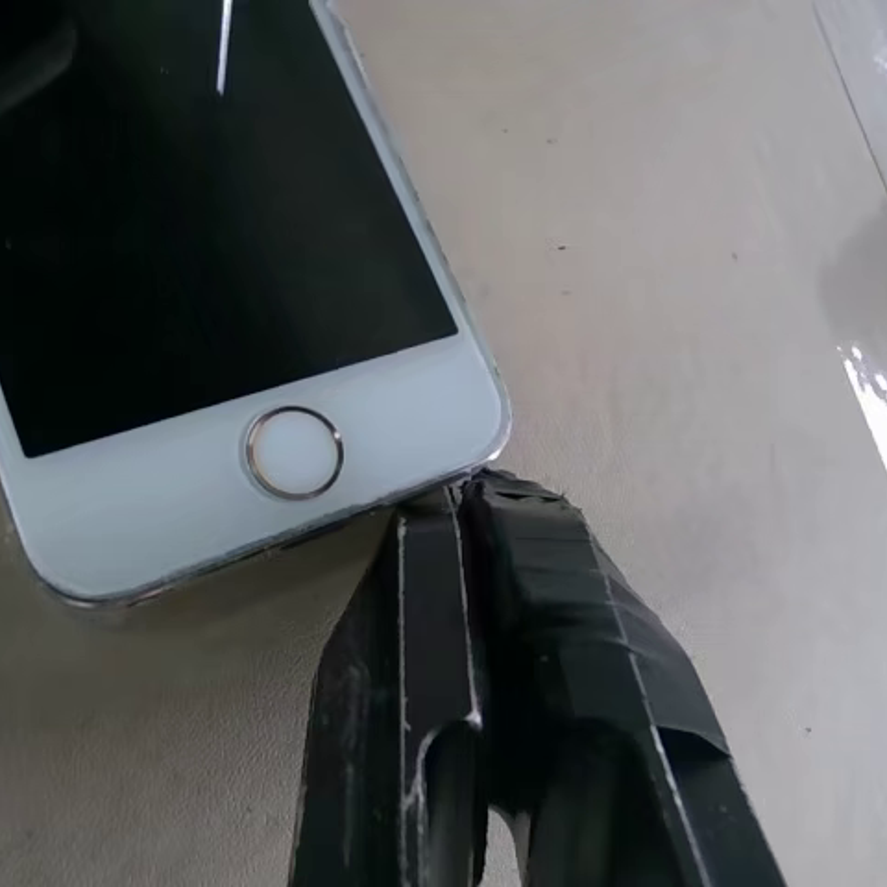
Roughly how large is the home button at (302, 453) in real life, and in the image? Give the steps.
True size ≈ 1.2 cm
Endpoints: (244, 453), (342, 453)
Size in pixels = 342 - 244 = 98 px
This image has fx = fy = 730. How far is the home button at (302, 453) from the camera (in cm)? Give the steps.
Distance from the camera = focal length · true size / size in pixels = 730 · 1.2 / 98 = 8.9 cm
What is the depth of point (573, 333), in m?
0.123
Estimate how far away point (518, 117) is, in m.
0.129
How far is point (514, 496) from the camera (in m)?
0.081
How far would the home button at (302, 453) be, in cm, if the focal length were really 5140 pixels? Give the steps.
Distance from the camera = focal length · true size / size in pixels = 5140 · 1.2 / 98 = 62.9 cm
